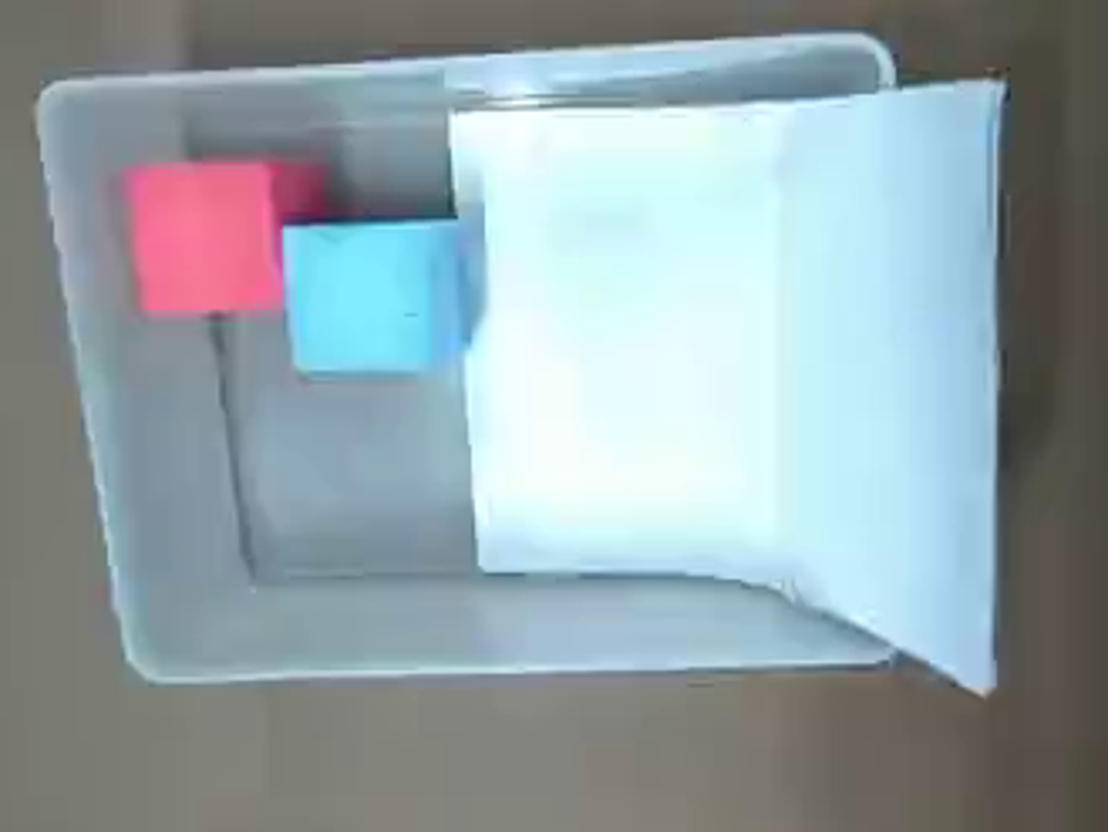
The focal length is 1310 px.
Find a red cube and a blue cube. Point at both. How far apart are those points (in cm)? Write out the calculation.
Red cube: pixel (207, 220), depth ≈ 53.1 cm
Blue cube: pixel (378, 301), depth ≈ 53.7 cm
Gap in the image plane ≈ 7.6 cm
Depth gap = 53.7 - 53.1 = 0.6 cm
Total distance = √(gap in the image plane² + depth gap²) = √(7.6² + 0.6²) = 7.6 cm
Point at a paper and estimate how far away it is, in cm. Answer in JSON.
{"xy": [729, 368], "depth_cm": 59.9}
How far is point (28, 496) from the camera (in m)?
0.626
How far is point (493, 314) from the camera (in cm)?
59.7
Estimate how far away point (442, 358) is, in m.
0.556
